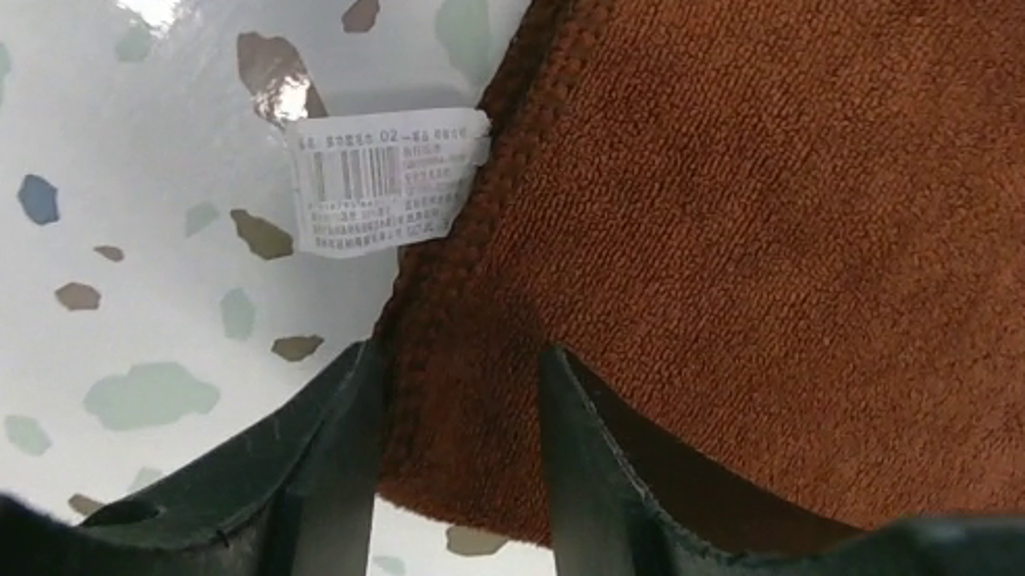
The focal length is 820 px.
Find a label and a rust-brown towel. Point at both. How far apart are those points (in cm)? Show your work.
Label: pixel (387, 177), depth ≈ 14.1 cm
Rust-brown towel: pixel (797, 179), depth ≈ 14.3 cm
Gap across the image ≈ 7.2 cm
Depth gap = 14.3 − 14.1 = 0.2 cm
Straight-line distance = √(gap across the image² + depth gap²) = √(7.2² + 0.2²) = 7.2 cm
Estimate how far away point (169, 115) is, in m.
0.147
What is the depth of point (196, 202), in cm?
15.4
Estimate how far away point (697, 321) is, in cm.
15.3
